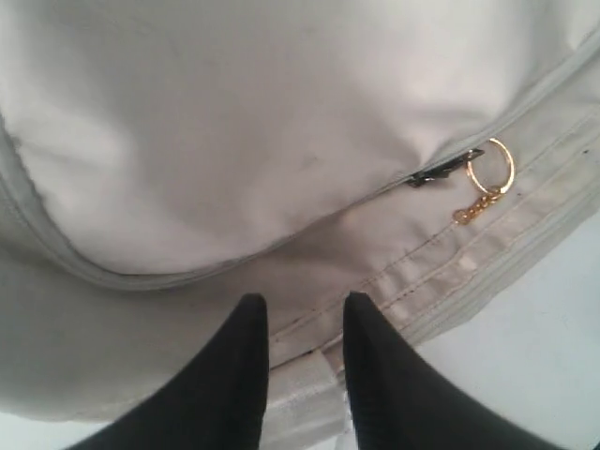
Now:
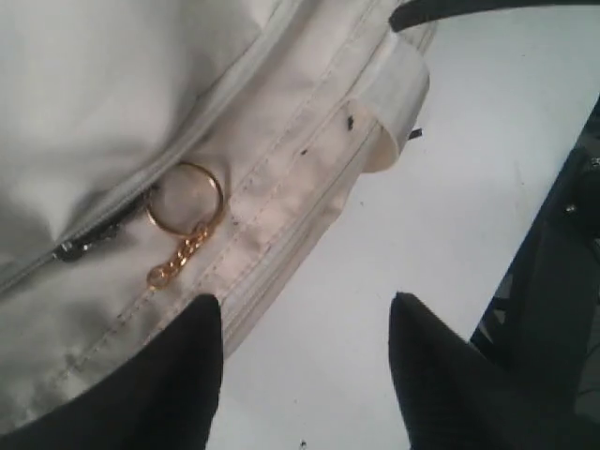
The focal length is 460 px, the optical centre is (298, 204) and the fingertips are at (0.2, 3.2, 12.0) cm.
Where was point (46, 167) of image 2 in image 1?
[426, 116]
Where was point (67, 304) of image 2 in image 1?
[407, 215]
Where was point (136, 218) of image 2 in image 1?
[458, 169]
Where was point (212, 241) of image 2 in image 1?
[502, 202]
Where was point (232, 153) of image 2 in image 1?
[521, 142]
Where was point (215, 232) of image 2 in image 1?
[504, 196]
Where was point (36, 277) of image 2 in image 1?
[394, 190]
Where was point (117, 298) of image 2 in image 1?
[434, 223]
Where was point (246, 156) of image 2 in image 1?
[533, 147]
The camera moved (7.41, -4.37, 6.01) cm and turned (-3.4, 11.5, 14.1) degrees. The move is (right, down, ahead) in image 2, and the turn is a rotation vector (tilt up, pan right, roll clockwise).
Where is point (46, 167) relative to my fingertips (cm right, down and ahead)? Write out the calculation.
In image 1: (426, 116)
Lens distortion: small
Corrected for the turn = (426, 116) rotated by (3.4, -11.5, -14.1) degrees = (305, 74)
Parallax in x = 305 - 46 = 259 px
Pixels from centre = 305 - 298 = 7 px
Depth = (focal length · move right - pixels from centre · move ahead) / parallax = (460 · 7.41 - 7 · 6.01) / 259 = (3408.6 - 42.07) / 259 = 3366.53 / 259 = 13.0 cm
Right of the camera = (x - centre x) · depth / focal length = (46 - 298) · 13.0 / 460 = -7.1 cm
Down from the camera = (y - centre y) · depth / focal length = (167 - 204) · 13.0 / 460 = -1.0 cm
Offset = (right, down, depth) - fingertips = (-7.1, -1.0, 13.0) - (0.2, 3.2, 12.0) = (-7.3, -4.2, 1.0) cm
Between the fingers? no
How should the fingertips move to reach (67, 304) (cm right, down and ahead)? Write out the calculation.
In image 1: (407, 215)
Lens distortion: small
Corrected for the turn = (407, 215) rotated by (3.4, -11.5, -14.1) degrees = (310, 173)
Parallax in x = 310 - 67 = 243 px
Pixels from centre = 310 - 298 = 12 px
Depth = (focal length · move right - pixels from centre · move ahead) / parallax = (460 · 7.41 - 12 · 6.01) / 243 = (3408.6 - 72.12) / 243 = 3336.48 / 243 = 13.7 cm
Right of the camera = (x - centre x) · depth / focal length = (67 - 298) · 13.7 / 460 = -6.9 cm
Down from the camera = (y - centre y) · depth / focal length = (304 - 204) · 13.7 / 460 = 3.0 cm
Offset = (right, down, depth) - fingertips = (-6.9, 3.0, 13.7) - (0.2, 3.2, 12.0) = (-7.1, -0.2, 1.7) cm
Between the fingers? no
